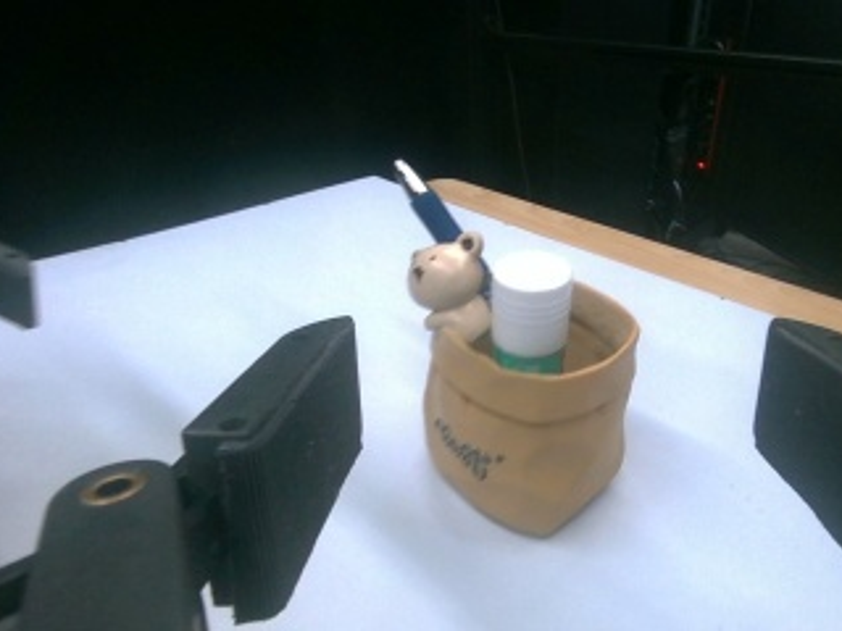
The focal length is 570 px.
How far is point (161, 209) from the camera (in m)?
0.970
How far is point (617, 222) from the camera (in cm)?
158.2
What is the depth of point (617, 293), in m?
0.394
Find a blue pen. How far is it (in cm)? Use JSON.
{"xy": [424, 203], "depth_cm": 21.9}
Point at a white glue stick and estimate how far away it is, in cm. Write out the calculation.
Position in the image: (530, 308)
Edge pixels: (531, 251), (531, 372)
Size in the image = 372 - 251 = 121 px
Physical size ≈ 4.0 cm
Depth = focal length × physical size / size in the image = 570 × 4.0 / 121 = 18.8 cm
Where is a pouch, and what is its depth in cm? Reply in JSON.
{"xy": [527, 421], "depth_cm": 19.0}
